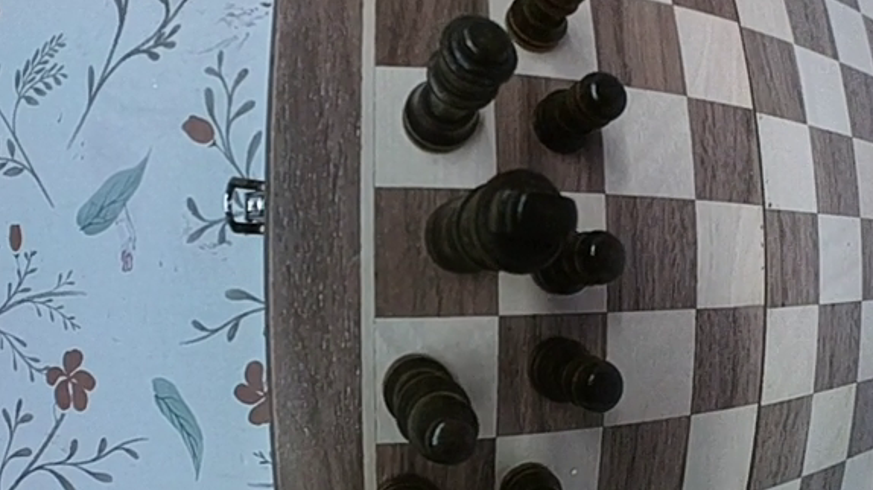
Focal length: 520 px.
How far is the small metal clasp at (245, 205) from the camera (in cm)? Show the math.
Real size ≈ 1.4 cm
Edge pixels: (245, 178), (245, 233)
Apparent size = 233 - 178 = 55 px
Depth = focal length · real size / apparent size = 520 · 1.4 / 55 = 13.2 cm
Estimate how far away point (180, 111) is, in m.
0.14
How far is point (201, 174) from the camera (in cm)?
13.9
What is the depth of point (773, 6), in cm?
13.3
